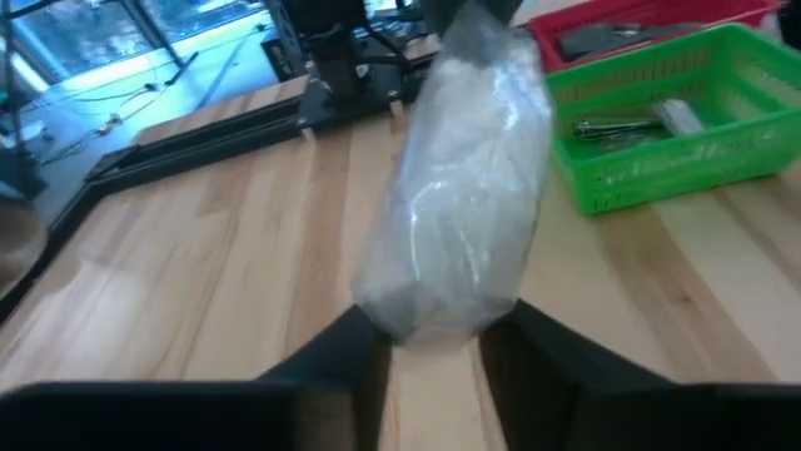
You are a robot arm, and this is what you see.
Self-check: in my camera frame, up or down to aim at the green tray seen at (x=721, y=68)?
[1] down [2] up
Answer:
[2]
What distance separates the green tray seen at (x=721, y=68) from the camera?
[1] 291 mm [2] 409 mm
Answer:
[1]
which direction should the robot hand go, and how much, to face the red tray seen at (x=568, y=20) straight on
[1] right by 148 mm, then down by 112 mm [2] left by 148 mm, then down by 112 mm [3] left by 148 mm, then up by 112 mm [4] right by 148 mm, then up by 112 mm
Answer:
[4]
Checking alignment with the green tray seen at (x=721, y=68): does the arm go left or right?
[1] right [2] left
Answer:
[1]
